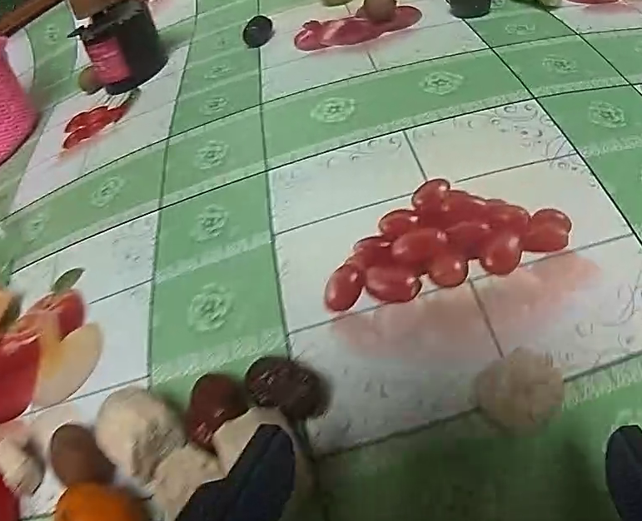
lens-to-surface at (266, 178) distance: 24.2 centimeters
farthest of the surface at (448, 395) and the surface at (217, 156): the surface at (217, 156)
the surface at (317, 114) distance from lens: 26.5 centimeters
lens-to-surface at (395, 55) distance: 28.7 centimeters
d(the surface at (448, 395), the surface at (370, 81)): 18.7 centimeters
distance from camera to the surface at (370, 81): 27.4 centimeters
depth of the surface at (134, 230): 24.8 centimeters
